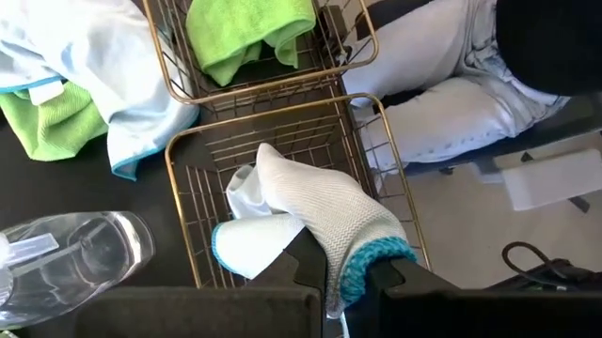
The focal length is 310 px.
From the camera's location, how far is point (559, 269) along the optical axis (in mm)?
436

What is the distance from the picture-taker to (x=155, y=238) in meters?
0.38

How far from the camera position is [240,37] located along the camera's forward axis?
14.14 inches

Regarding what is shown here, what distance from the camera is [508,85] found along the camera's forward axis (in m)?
0.67

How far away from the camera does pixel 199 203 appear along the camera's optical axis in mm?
391

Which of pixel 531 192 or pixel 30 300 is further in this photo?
pixel 531 192

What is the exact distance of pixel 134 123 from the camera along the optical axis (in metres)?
0.35

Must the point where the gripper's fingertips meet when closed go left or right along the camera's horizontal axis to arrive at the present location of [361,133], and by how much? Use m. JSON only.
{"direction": "right", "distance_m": 0.075}

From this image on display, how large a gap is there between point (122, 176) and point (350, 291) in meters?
0.37

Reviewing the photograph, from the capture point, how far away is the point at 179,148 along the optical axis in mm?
393

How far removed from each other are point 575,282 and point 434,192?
98.3cm

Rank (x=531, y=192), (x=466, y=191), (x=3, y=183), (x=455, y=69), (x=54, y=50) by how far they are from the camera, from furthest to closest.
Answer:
(x=466, y=191)
(x=455, y=69)
(x=531, y=192)
(x=3, y=183)
(x=54, y=50)

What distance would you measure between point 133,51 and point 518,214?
1.68 meters

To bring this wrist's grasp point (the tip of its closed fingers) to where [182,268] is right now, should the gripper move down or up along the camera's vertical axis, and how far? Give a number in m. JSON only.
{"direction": "down", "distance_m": 0.101}

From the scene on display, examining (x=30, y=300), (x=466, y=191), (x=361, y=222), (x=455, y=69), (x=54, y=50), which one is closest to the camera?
(x=361, y=222)

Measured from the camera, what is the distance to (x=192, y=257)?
0.929 ft

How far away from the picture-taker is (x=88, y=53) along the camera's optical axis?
316 mm

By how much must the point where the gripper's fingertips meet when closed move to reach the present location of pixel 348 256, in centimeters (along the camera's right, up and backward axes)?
(0.1, -0.2, 3.4)

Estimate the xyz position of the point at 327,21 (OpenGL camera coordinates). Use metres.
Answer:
(0.032, 0.201, -0.403)

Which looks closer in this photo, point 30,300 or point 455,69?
point 30,300

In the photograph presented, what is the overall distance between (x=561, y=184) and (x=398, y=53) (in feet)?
1.49

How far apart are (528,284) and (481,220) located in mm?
1065

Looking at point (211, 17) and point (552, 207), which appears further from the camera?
point (552, 207)

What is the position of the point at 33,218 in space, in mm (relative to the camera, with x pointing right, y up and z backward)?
(-318, -54, -355)

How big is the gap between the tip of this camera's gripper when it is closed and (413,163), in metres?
0.67

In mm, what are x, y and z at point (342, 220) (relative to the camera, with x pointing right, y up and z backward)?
(10, -13, -82)

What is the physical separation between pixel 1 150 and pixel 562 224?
2005 mm
